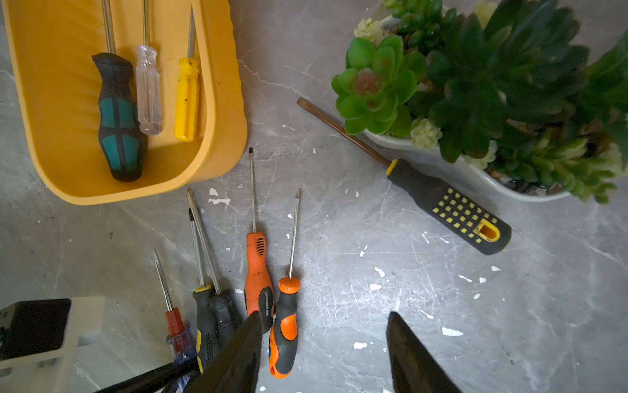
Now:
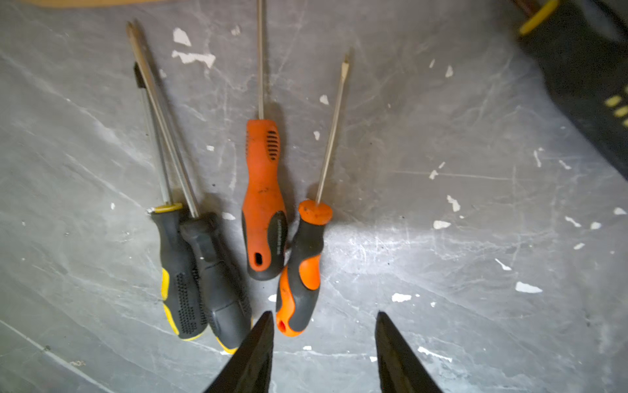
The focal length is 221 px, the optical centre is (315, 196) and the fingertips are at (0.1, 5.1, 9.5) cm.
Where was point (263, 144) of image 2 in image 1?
[255, 247]
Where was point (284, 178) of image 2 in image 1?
[271, 264]
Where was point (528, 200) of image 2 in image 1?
[429, 266]
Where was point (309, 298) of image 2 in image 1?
[289, 347]
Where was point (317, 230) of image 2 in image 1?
[291, 297]
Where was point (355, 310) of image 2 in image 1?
[329, 358]
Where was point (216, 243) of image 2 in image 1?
[230, 310]
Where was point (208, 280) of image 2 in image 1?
[225, 337]
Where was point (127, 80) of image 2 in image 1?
[184, 216]
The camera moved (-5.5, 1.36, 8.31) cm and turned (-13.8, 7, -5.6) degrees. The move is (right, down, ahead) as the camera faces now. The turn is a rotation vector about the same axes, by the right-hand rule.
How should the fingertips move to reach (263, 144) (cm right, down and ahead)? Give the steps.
Match in image 1: (255, 247)
Lens distortion: small, but non-square pixels can throw off triangulation
Depth by eye ≈ 12.1 cm
Right of the camera ≈ -2.8 cm
Down from the camera ≈ -2.6 cm
From the fingertips = (right, down, depth) - fingertips = (-2.8, -2.6, 12.1) - (0.1, 5.1, 9.5) = (-2.9, -7.7, 2.6) cm
Is that point where the fingertips would close? no
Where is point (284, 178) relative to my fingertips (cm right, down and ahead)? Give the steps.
Match in image 1: (271, 264)
Lens distortion: small
Corrected for the turn = (271, 264) rotated by (13.8, -7, 5.6) degrees = (241, 204)
Shift in x = 241 - 284 = -43 px
Pixels from centre = 241 - 315 = -74 px
Depth = (focal length * move right - pixels from centre * move ahead) / shift = (221 * (-5.5) - (-74) * 8.31) / (-43) = (-1215.5 - (-614.94)) / (-43) = -600.56 / (-43) = 14.0 cm
Right of the camera = (x - centre x) * depth / focal length = (284 - 315) * 14.0 / 221 = -2.0 cm
Down from the camera = (y - centre y) * depth / focal length = (178 - 196) * 14.0 / 221 = -1.1 cm
From the fingertips = (right, down, depth) - fingertips = (-2.0, -1.1, 14.0) - (0.1, 5.1, 9.5) = (-2.1, -6.2, 4.5) cm
Is that point where the fingertips would close? no
